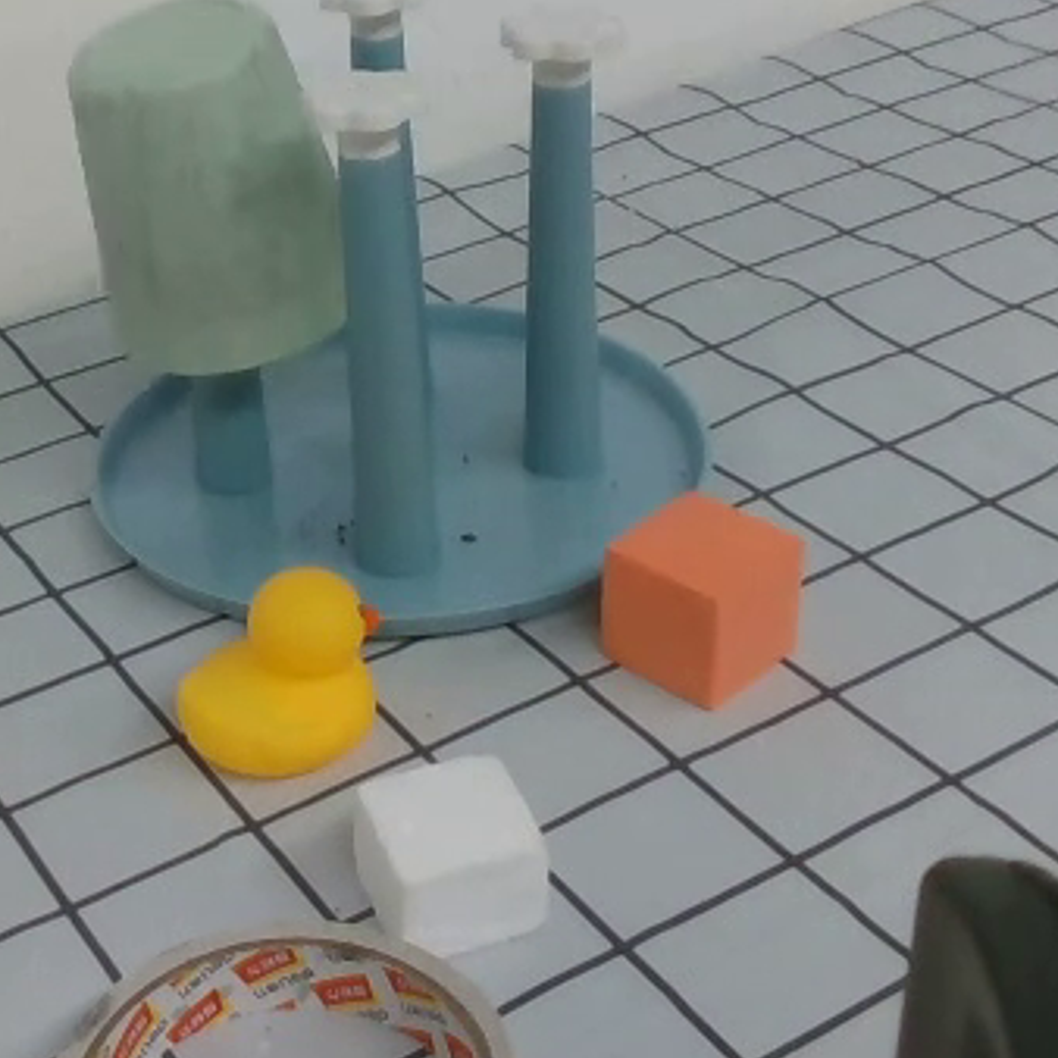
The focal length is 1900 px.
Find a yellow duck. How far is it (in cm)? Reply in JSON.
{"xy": [277, 702], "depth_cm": 47.7}
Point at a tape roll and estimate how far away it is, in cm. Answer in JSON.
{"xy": [339, 968], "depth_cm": 41.0}
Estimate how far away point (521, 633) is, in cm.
53.1
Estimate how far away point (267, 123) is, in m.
0.534
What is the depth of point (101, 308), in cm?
73.9
